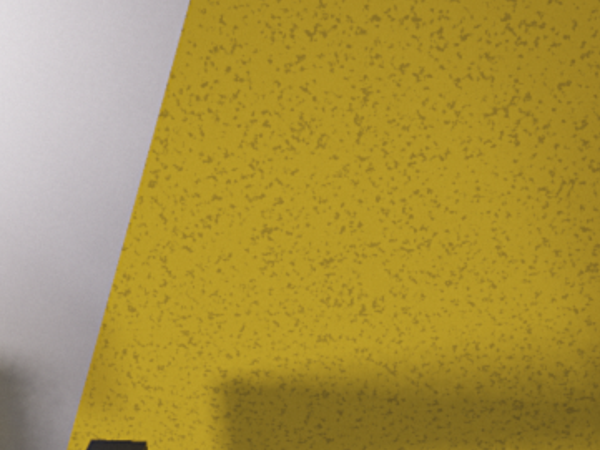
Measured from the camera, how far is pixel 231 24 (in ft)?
0.435

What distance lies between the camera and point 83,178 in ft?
0.488

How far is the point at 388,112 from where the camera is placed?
0.135 m

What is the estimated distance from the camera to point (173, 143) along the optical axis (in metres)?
0.143

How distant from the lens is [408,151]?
138mm

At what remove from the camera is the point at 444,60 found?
13.0 centimetres

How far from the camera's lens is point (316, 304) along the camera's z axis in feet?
0.505

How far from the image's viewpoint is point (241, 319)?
0.517 feet
